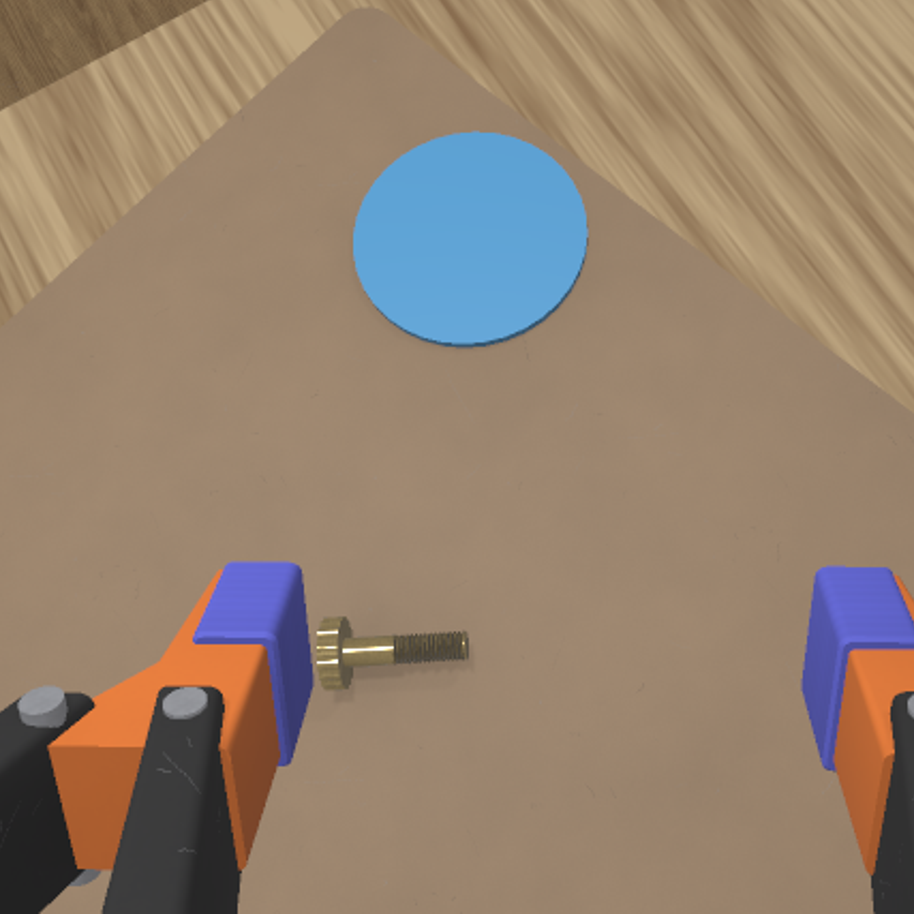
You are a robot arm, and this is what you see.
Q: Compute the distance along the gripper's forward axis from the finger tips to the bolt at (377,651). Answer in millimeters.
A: Projected onto the approach axis, the distance from the fingertips to the bolt at (377,651) comes to 186 mm.
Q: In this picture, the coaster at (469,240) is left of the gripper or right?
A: The side of the gripper that the coaster at (469,240) is on is the left.
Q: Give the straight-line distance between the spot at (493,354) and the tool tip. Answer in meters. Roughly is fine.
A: Measured from the fingertips, the spot at (493,354) is 0.29 m away.
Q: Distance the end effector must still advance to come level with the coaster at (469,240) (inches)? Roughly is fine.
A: The forward offset of the coaster at (469,240) from the gripper's fingertips along the gripper's pointing direction is 12 in.
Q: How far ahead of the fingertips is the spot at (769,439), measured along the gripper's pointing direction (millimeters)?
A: Along the tool axis, the spot at (769,439) sits beyond the tool tip by 245 mm.
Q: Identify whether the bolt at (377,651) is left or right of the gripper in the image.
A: In the photo, the bolt at (377,651) is found to the left of the gripper.
